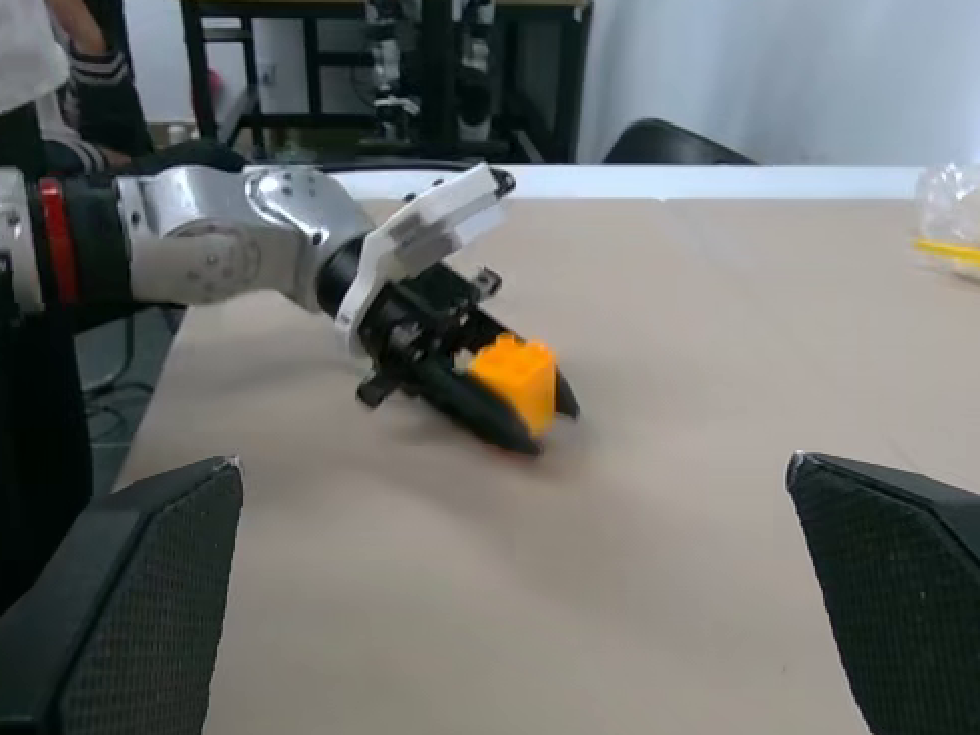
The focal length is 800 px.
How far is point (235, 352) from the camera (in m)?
0.46
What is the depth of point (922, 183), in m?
0.62
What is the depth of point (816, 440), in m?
0.40
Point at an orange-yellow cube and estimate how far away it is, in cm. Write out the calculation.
Location: (517, 368)
Edge pixels: (493, 346), (555, 406)
Apparent span = √((555 − 493)² + (406 − 346)²) = 86 px
Physical span ≈ 4.3 cm
Distance = focal length × physical span / apparent span = 800 × 4.3 / 86 = 40.0 cm
